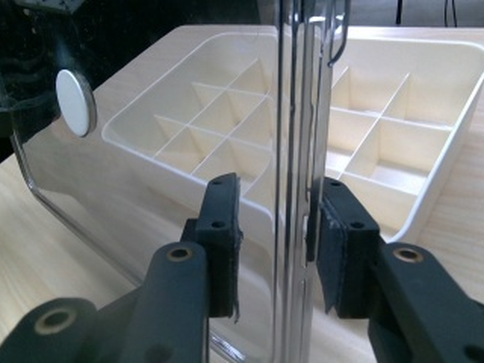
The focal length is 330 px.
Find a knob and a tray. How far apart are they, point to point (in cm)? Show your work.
Knob: pixel (76, 102), depth ≈ 20.2 cm
Tray: pixel (377, 136), depth ≈ 26.8 cm
Offset in the image plane ≈ 21.3 cm
Depth offset = 26.8 - 20.2 = 6.6 cm
Straight-line distance = √(offset in the image plane² + depth offset²) = √(21.3² + 6.6²) = 22.3 cm
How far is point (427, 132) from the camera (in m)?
0.242
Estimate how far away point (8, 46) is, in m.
0.236
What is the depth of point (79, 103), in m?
0.201
